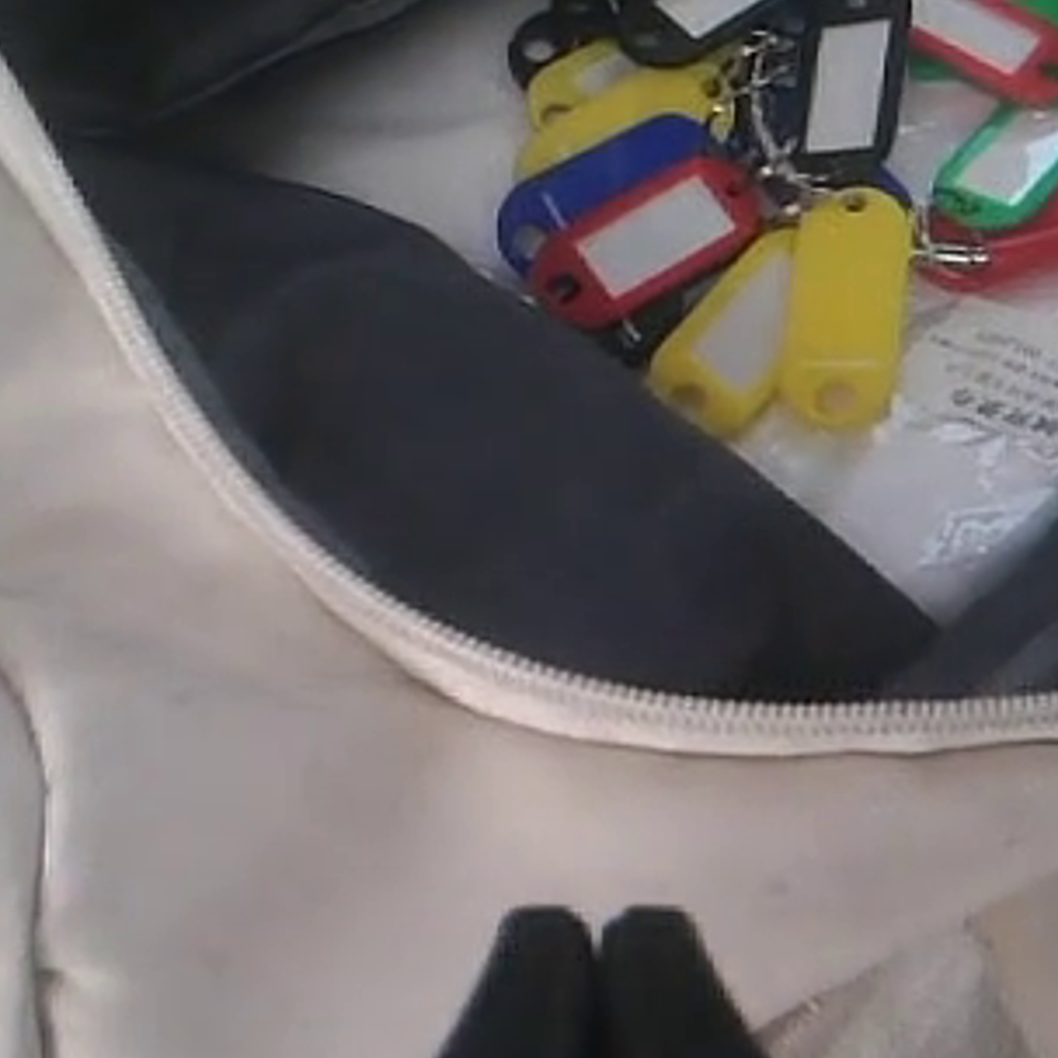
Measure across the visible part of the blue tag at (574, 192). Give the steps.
Real size: about 4.4 cm
Edge pixels: (499, 243), (685, 119)
Size in pixels = sqrt((685 - 499)^2 + (243 - 119)^2) = 224 px
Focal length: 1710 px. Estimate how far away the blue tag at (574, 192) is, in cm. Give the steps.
Distance from the camera = focal length * real size / size in pixels = 1710 * 4.4 / 224 = 33.6 cm
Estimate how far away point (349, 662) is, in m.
0.181
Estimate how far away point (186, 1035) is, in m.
0.157
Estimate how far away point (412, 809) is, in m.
0.174
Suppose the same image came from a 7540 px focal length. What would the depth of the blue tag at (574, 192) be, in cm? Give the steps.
Distance from the camera = focal length * real size / size in pixels = 7540 * 4.4 / 224 = 148.1 cm
